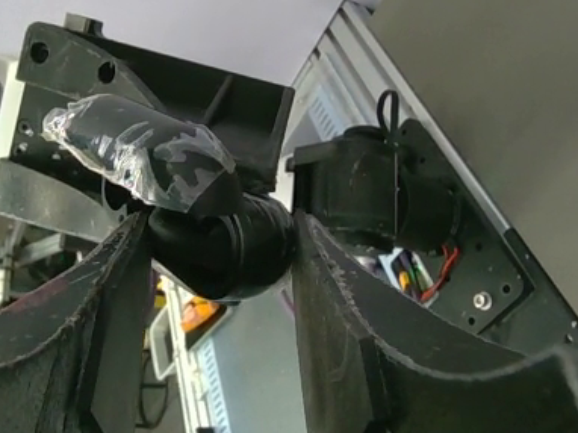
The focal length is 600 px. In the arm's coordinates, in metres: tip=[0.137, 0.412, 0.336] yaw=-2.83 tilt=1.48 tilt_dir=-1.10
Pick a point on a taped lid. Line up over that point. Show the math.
Taped lid: at (141, 156)
Spot straight below the gripper: right of the picture
Gap right in the picture ≈ 0.016 m (as if seen from straight overhead; perspective puts the point's pixel left of the landing spot)
Gap up in the picture ≈ 0.004 m
Picture right, in the arm's axes = (cos(yaw), sin(yaw)) = (cos(-2.83), sin(-2.83)) = (-0.952, -0.307)
Picture up, in the arm's axes = (-sin(yaw), cos(yaw)) = (0.307, -0.952)
Move = gap right · picture right + gap up · picture up = 0.016 · (-0.952, -0.307) + 0.004 · (0.307, -0.952) = (-0.014, -0.009) m
Target = tip + move = (0.137, 0.412) + (-0.014, -0.009) = (0.123, 0.403) m
Length of the move = √((-0.014)² + (-0.009)²) = 0.017 m
Already lined up (within 0.02 m)? 0.017 < 0.02, so yes
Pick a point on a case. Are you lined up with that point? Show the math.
Case: at (232, 258)
Spot straight below the gripper: right of the picture
Gap right in the picture ≈ 0.014 m (as if seen from straight overhead; perspective puts the point's pixel left of the landing spot)
Gap up in the picture ≈ -0.014 m
Picture right, in the arm's axes = (cos(yaw), sin(yaw)) = (cos(-2.83), sin(-2.83)) = (-0.952, -0.307)
Picture up, in the arm's axes = (-sin(yaw), cos(yaw)) = (0.307, -0.952)
Move = gap right · picture right + gap up · picture up = 0.014 · (-0.952, -0.307) + (-0.014) · (0.307, -0.952) = (-0.018, 0.009) m
Target = tip + move = (0.137, 0.412) + (-0.018, 0.009) = (0.119, 0.421) m
Length of the move = √((-0.018)² + 0.009²) = 0.02012 m
Lined up (within 0.02 m)? 0.02012 ≥ 0.02, so no
